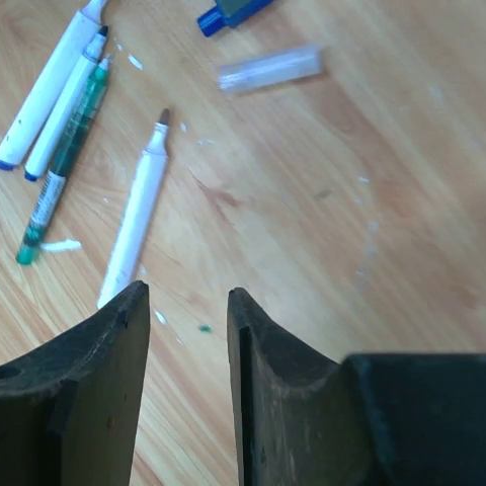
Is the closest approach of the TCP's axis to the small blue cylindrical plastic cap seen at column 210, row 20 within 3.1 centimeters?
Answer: no
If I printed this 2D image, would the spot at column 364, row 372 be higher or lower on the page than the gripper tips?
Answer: The spot at column 364, row 372 is lower in the 2D image.
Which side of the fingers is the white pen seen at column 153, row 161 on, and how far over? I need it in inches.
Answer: Approximately 0.7 inches to the left.
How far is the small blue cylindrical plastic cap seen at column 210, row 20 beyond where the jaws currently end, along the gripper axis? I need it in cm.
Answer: Roughly 10.1 centimeters ahead of the tips.
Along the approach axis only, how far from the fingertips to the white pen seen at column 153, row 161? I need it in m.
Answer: 0.075 meters from the fingertips.
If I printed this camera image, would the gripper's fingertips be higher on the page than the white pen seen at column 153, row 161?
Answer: No.
